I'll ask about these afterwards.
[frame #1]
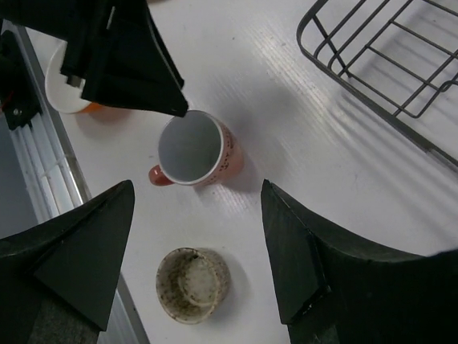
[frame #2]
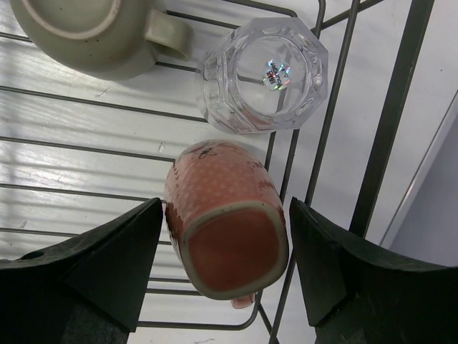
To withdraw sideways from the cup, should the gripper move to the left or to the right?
Right.
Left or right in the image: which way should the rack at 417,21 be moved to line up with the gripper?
Left.
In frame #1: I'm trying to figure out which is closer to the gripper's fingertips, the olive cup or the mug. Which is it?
The mug.
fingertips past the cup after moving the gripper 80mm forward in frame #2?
Yes.
